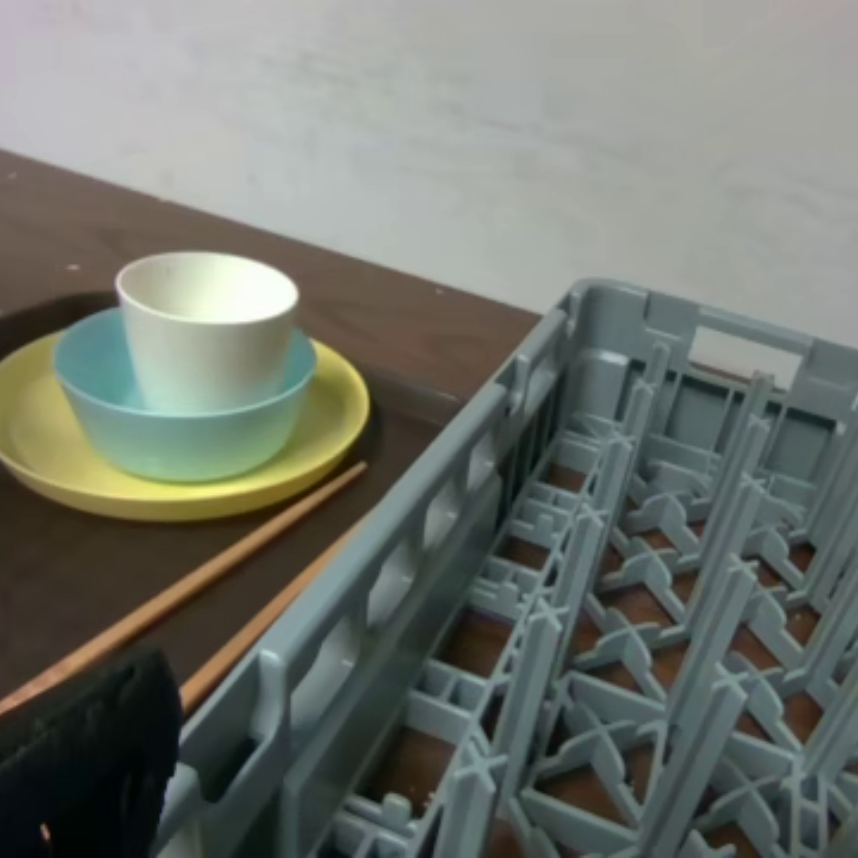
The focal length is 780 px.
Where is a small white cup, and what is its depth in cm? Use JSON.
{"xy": [208, 301], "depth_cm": 36.9}
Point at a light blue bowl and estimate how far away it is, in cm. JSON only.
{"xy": [177, 449], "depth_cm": 34.5}
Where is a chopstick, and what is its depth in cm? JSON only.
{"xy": [160, 606], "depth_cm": 29.8}
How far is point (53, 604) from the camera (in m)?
0.30
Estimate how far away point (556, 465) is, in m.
0.45
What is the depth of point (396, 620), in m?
0.25
